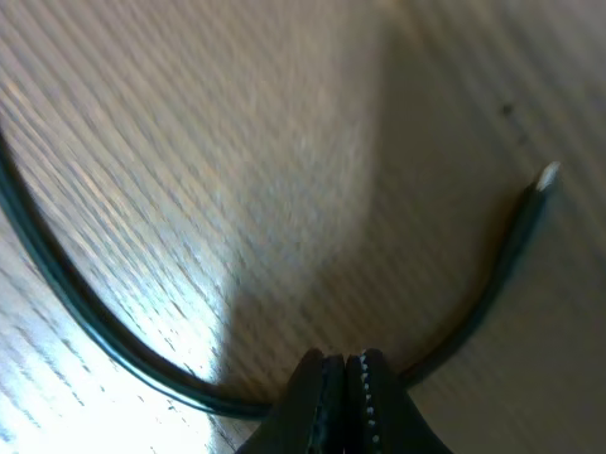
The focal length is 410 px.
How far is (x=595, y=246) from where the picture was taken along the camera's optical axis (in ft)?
0.376

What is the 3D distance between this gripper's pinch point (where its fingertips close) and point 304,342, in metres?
0.017

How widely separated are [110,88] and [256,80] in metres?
0.037

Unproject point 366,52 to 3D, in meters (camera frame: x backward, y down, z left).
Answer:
(-0.114, -0.049, -0.018)

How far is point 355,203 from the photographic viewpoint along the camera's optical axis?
4.41 inches

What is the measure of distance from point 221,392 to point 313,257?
4.2 cm

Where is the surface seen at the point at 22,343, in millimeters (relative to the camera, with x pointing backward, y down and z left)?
(-107, 29, 68)

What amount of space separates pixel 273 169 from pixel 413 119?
1.65 inches

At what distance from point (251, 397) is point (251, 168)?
2.37 inches

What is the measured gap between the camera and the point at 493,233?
113 mm

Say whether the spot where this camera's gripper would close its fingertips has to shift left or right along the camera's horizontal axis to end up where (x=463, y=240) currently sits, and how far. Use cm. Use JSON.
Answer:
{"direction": "right", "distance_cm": 3.7}

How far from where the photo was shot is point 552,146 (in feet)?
0.378

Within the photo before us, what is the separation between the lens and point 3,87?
109mm

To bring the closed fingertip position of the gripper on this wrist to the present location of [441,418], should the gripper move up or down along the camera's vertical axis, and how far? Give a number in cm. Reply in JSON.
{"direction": "down", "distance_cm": 1.9}

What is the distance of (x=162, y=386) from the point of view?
107 mm

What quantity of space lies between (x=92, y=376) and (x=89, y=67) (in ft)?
0.257

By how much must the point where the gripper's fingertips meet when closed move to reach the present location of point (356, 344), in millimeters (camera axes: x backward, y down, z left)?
(-15, -2, -6)

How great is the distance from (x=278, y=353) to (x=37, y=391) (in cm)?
5.9

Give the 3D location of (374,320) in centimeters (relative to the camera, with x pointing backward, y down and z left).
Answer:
(-11.1, 2.6, -2.0)

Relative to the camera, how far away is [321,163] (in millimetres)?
112

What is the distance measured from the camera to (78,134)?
0.360 feet

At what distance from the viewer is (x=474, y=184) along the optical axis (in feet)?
0.373
